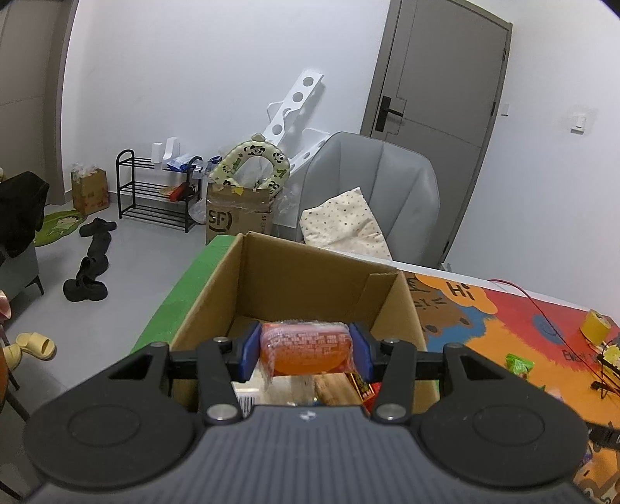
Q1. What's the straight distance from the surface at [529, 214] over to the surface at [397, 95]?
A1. 1.05 m

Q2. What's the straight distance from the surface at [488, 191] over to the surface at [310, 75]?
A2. 1.33 m

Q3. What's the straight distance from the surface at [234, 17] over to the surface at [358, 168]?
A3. 1.45 m

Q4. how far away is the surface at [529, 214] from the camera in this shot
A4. 1.15 m

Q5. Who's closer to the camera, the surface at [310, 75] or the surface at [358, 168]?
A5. the surface at [358, 168]

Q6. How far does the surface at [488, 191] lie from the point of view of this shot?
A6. 1.57 m

